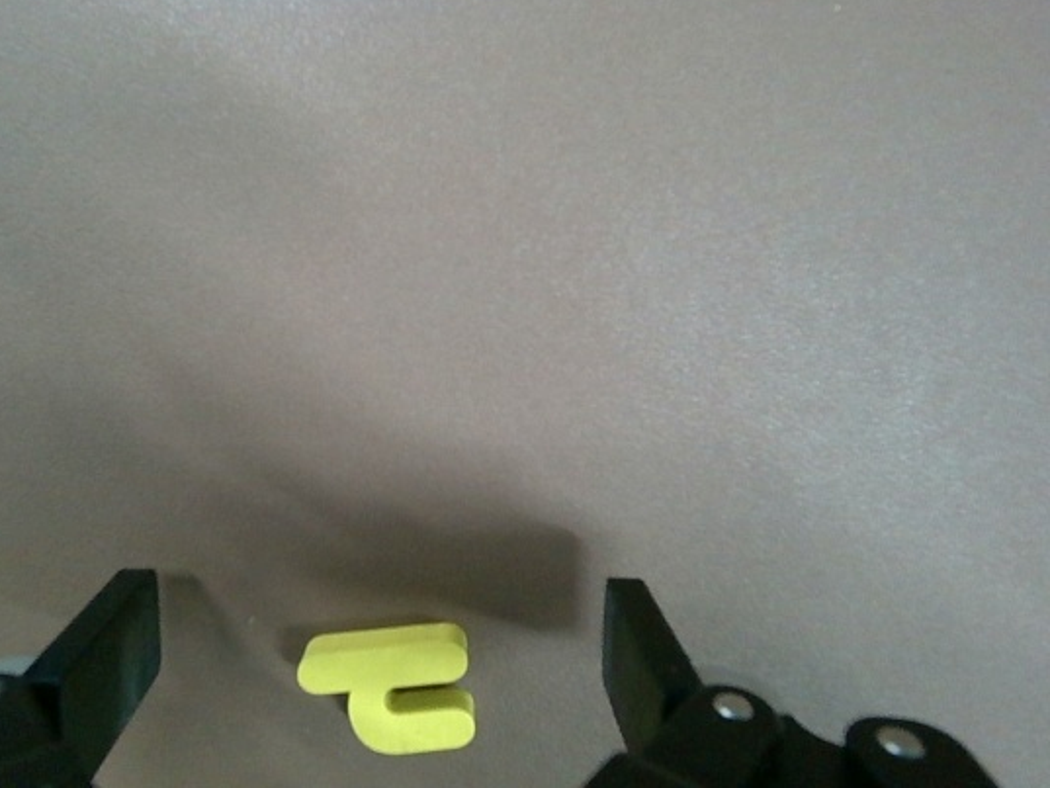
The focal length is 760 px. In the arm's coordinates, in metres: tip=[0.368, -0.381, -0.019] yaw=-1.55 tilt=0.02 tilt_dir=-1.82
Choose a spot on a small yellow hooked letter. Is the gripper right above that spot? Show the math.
Small yellow hooked letter: pixel (388, 687)
Spot straight below the gripper: (382, 613)
Error right in the picture ≈ 0.002 m
Error up in the picture ≈ -0.006 m
Picture right, in the arm's axes = (cos(yaw), sin(yaw)) = (cos(-1.55), sin(-1.55)) = (0.021, -1.000)
Picture up, in the arm's axes = (-sin(yaw), cos(yaw)) = (1.000, 0.021)
Move = error right · picture right + error up · picture up = 0.002 · (0.021, -1.000) + (-0.006) · (1.000, 0.021) = (-0.006, -0.002) m
Goal = tip + move = (0.368, -0.381) + (-0.006, -0.002) = (0.362, -0.383) m
Length of the move = √((-0.006)² + (-0.002)²) = 0.006 m
Lined up (within 0.02 m)? 0.006 < 0.02, so yes
